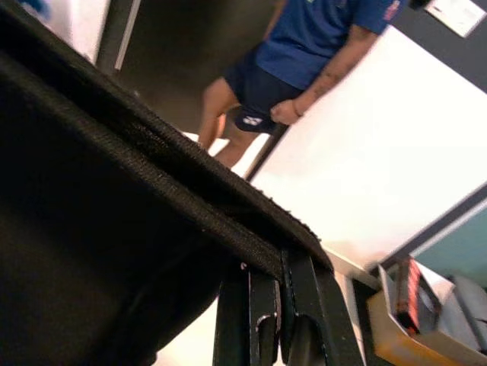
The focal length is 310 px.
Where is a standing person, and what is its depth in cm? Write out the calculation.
Location: (304, 45)
Edges: (264, 38), (326, 93)
Span in pixels = √((326 − 264)² + (93 − 38)²) = 83 px
Actual span ≈ 26.1 cm
Depth = focal length × actual span / span in pixels = 310 × 26.1 / 83 = 97.5 cm
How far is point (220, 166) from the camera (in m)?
0.08
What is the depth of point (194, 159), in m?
0.07
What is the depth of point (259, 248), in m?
0.08
